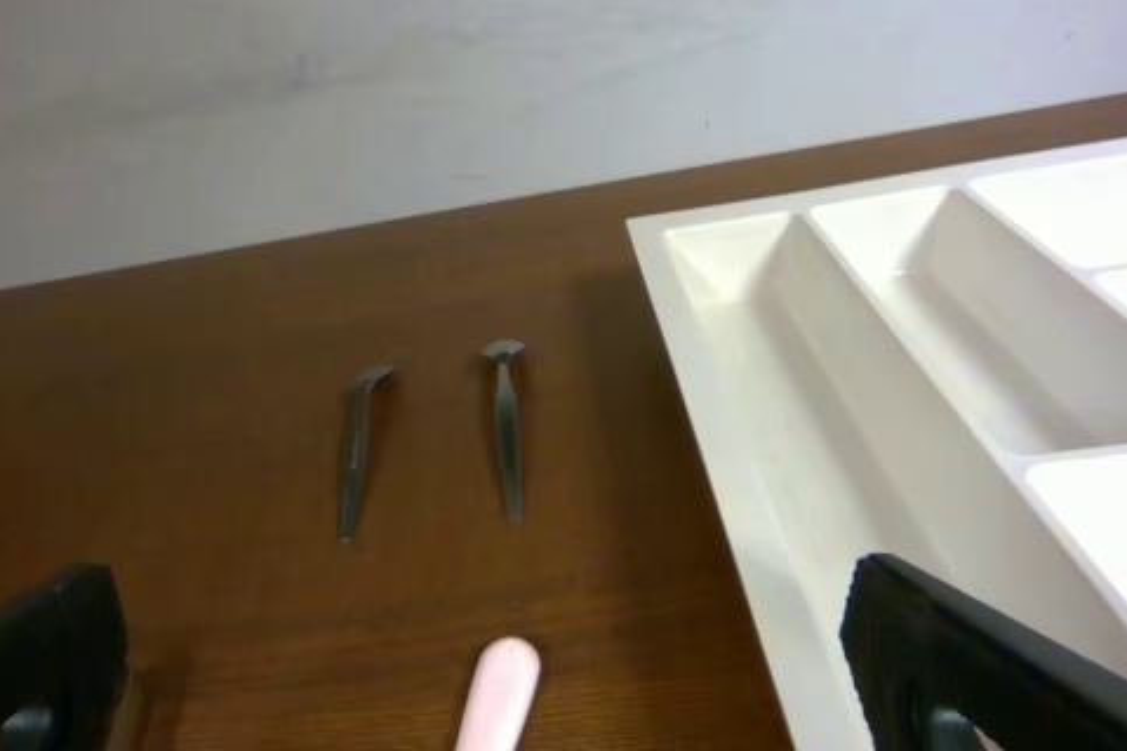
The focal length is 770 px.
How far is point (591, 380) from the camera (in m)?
0.397
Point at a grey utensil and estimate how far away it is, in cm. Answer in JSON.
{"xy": [504, 349], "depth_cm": 43.2}
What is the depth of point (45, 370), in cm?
51.5
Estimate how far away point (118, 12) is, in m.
0.548
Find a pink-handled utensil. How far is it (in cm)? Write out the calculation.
Pixel: (504, 679)
Opposite edges: (472, 690), (529, 704)
Span in the image = √((529 - 472)² + (704 - 690)²) = 59 px
Physical span ≈ 1.9 cm
Depth = focal length × physical span / span in the image = 770 × 1.9 / 59 = 24.8 cm
